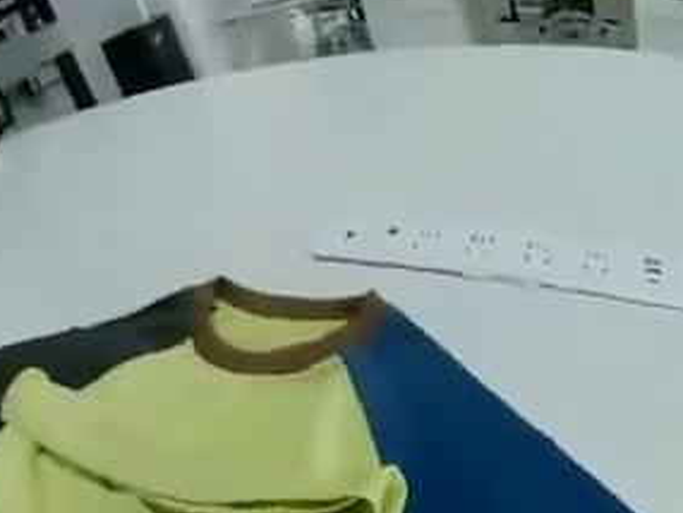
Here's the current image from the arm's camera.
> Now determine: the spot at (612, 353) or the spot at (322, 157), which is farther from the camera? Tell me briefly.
The spot at (322, 157), by depth.
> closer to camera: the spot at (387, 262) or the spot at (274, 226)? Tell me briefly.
The spot at (387, 262) is closer to the camera.
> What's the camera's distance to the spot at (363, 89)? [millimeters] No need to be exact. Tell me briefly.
Roughly 714 mm.
